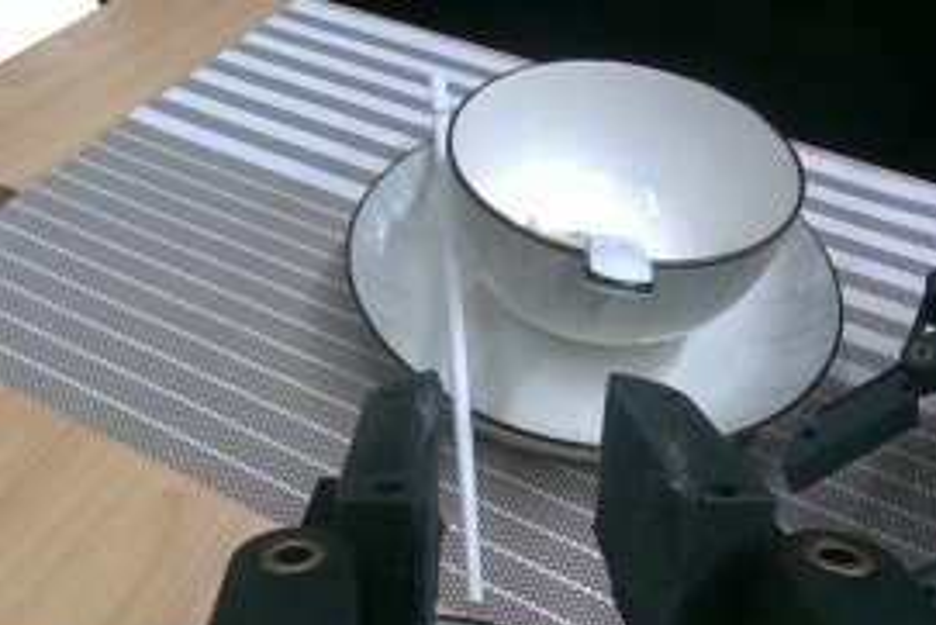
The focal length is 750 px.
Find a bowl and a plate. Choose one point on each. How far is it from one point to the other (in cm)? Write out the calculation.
Bowl: pixel (626, 195), depth ≈ 28.5 cm
Plate: pixel (754, 357), depth ≈ 27.5 cm
Difference in the image plane ≈ 7.7 cm
Depth difference = 28.5 − 27.5 = 1.0 cm
Straight-line distance = √(difference in the image plane² + depth difference²) = √(7.7² + 1.0²) = 7.8 cm
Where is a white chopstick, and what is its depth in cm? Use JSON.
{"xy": [464, 429], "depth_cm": 21.6}
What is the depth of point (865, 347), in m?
0.296
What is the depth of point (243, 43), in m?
0.414
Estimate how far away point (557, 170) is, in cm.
28.1
